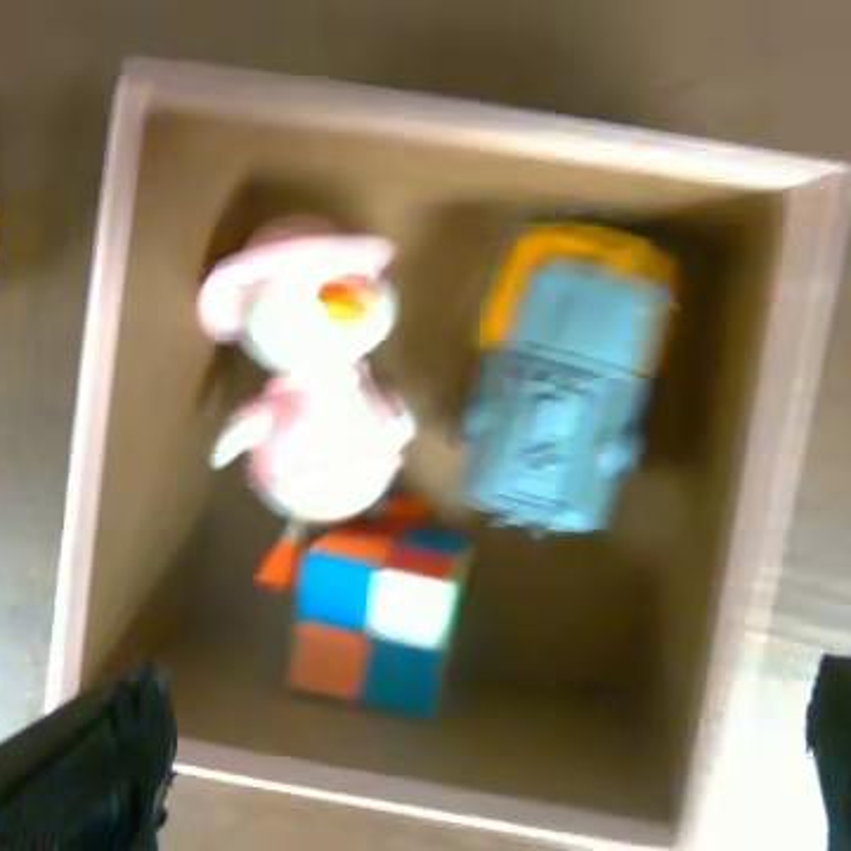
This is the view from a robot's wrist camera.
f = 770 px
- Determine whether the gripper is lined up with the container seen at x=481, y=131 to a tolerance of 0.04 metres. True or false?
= False
